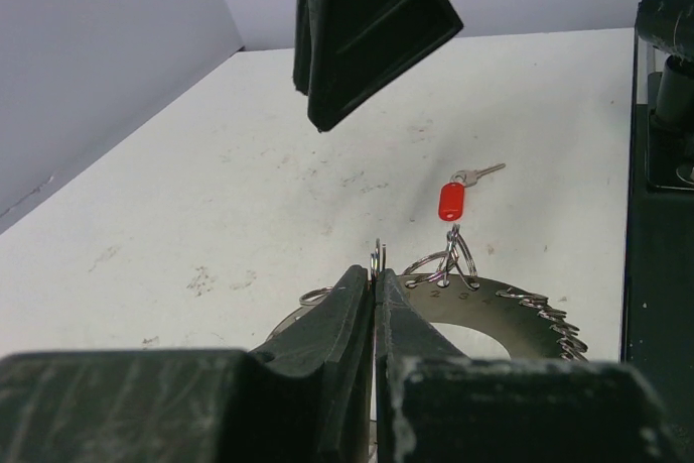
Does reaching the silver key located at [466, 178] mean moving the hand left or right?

right

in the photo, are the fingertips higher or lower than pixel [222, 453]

higher

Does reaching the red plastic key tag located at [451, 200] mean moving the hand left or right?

right

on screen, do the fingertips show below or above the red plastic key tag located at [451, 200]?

below

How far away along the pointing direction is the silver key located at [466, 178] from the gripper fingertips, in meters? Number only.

0.227

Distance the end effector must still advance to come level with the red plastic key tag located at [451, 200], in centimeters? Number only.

19.4

